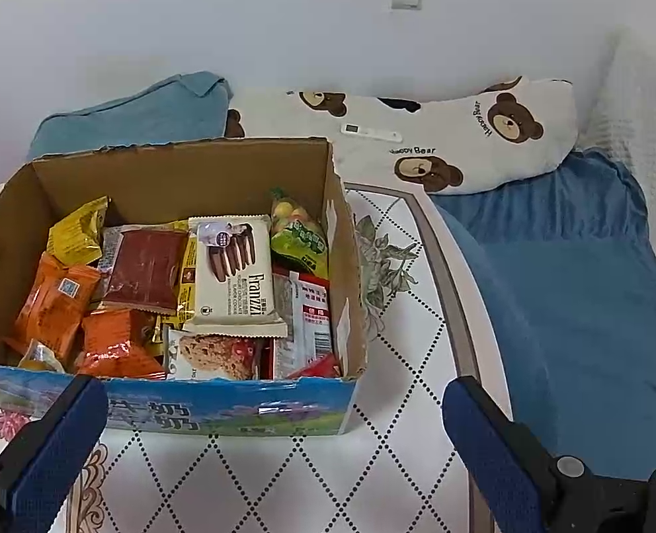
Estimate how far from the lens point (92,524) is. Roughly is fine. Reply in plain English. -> It's roughly 244 mm from the lens.
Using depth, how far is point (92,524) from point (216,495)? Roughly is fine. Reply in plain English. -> About 114 mm, straight-line.
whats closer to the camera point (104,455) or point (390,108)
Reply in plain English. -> Point (104,455) is closer to the camera.
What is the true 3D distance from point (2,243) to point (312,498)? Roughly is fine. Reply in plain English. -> 371 mm
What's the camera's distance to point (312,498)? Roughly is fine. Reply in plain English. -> 274 mm, roughly.
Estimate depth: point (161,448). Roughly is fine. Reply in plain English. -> Close to 286 mm.
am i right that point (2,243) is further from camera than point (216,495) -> yes
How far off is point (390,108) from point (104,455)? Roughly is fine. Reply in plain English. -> They're about 1062 mm apart.
